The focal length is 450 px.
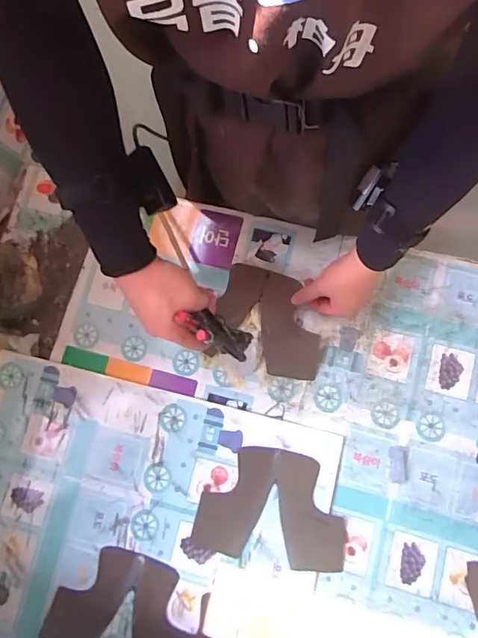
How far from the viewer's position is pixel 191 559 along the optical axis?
66.2 cm

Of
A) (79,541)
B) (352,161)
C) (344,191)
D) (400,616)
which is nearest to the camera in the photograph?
(352,161)

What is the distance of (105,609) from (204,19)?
72.7 centimetres

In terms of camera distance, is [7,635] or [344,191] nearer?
[344,191]

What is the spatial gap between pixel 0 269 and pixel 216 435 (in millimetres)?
370

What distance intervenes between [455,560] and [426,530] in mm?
52

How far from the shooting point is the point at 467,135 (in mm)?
388

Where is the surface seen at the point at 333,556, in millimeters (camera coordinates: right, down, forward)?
(132, 321, 635)

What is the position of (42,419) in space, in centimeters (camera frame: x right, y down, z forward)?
(-28.5, 14.3, 71.0)

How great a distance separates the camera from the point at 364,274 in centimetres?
52.1

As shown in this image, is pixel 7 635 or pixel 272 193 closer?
pixel 272 193

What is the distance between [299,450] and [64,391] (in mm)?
358

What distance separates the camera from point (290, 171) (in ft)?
1.421

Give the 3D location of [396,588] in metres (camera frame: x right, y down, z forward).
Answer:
(0.212, 0.356, 0.617)

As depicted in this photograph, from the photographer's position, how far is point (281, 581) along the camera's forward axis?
0.641 metres

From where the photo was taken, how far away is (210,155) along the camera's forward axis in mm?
487

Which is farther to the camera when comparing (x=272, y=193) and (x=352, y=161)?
(x=272, y=193)

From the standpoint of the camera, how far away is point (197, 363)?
68.8cm

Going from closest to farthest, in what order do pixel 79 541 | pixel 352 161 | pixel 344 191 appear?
pixel 352 161 < pixel 344 191 < pixel 79 541

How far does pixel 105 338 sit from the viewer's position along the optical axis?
71.3cm

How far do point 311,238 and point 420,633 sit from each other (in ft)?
1.821

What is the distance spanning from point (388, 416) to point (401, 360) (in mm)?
81

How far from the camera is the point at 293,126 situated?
37.8 centimetres
